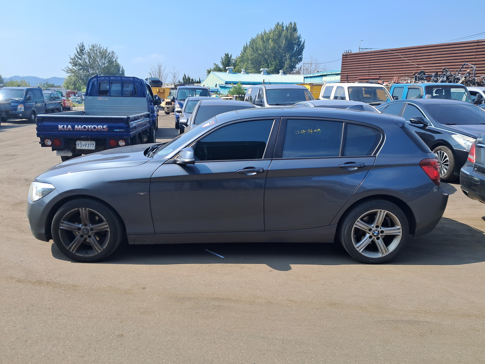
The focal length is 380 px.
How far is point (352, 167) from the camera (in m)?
3.348
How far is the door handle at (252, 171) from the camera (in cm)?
335.9
